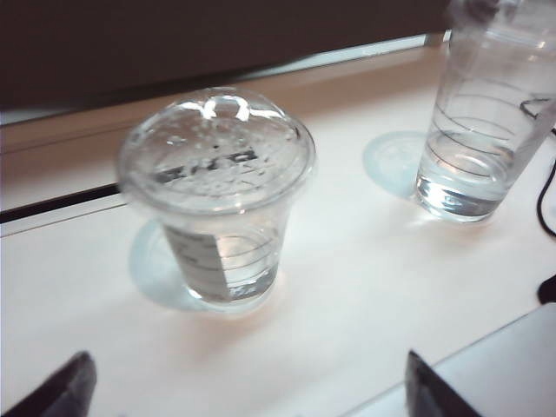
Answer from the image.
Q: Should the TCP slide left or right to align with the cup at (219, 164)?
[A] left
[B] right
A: A
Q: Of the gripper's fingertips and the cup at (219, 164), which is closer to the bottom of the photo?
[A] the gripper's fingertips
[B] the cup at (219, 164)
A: A
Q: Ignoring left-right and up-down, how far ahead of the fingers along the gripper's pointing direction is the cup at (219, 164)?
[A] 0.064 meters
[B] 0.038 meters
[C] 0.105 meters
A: C
